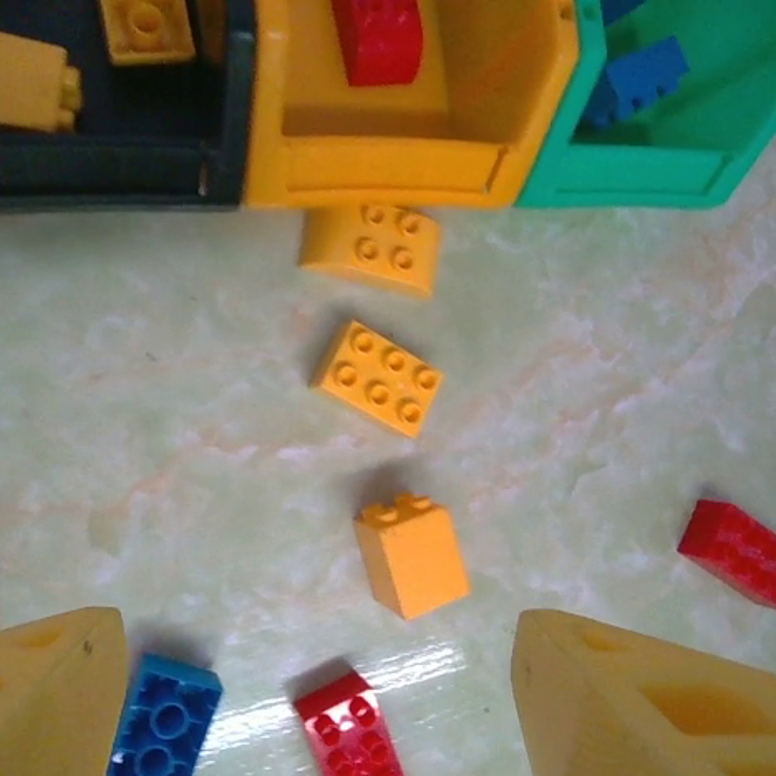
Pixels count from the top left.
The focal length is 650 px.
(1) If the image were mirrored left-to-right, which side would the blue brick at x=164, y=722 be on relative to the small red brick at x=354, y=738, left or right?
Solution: right
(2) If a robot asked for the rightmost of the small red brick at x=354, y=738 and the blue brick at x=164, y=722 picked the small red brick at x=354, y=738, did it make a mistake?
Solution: no
